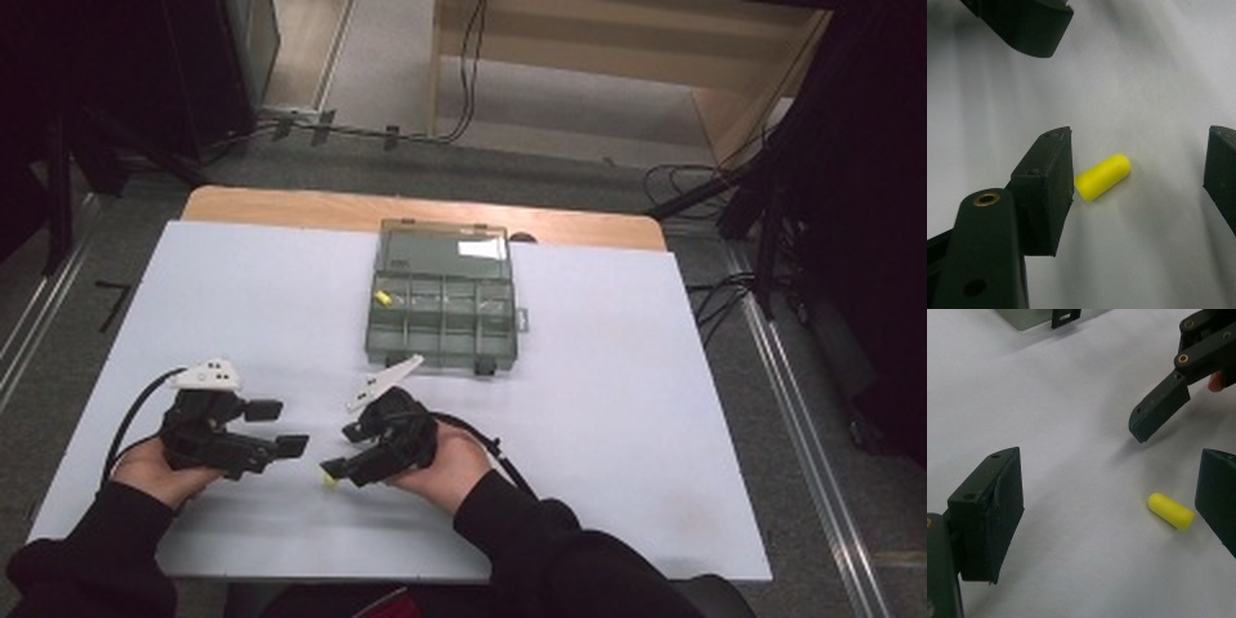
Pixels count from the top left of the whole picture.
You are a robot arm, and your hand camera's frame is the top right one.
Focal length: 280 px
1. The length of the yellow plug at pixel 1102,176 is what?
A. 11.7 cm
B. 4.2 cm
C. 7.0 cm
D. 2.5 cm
D.
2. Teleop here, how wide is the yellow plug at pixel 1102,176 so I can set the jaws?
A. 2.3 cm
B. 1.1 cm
B.
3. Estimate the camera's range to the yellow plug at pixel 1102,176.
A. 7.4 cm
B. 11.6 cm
B.
